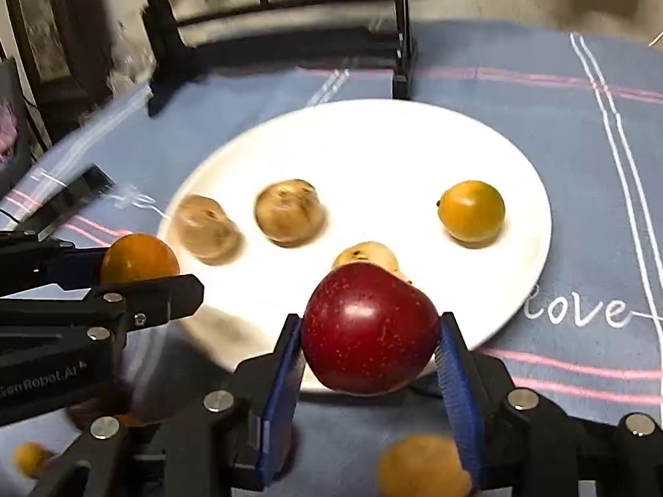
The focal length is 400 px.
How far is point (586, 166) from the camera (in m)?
0.286
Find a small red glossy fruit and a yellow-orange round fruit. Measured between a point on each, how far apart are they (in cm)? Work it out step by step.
Small red glossy fruit: at (369, 328), depth ≈ 9.7 cm
Yellow-orange round fruit: at (136, 257), depth ≈ 14.4 cm
Gap in the image plane ≈ 9.6 cm
Depth gap = 14.4 - 9.7 = 4.7 cm
Straight-line distance = √(gap in the image plane² + depth gap²) = √(9.6² + 4.7²) = 10.7 cm
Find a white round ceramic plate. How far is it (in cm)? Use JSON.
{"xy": [379, 162], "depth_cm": 31.8}
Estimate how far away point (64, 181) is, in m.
0.374
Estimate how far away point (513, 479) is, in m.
0.063
